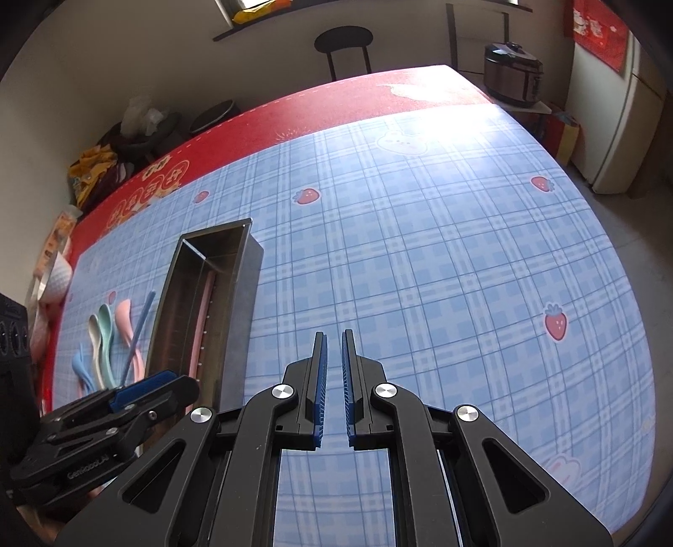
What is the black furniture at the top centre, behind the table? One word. Chair
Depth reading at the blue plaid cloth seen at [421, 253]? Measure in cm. 20.8 centimeters
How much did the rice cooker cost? The photo can't show what it cost.
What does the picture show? A black gripper is held over a table with a blue plaid covering, with a metal tray and several colorful spoons on the left.
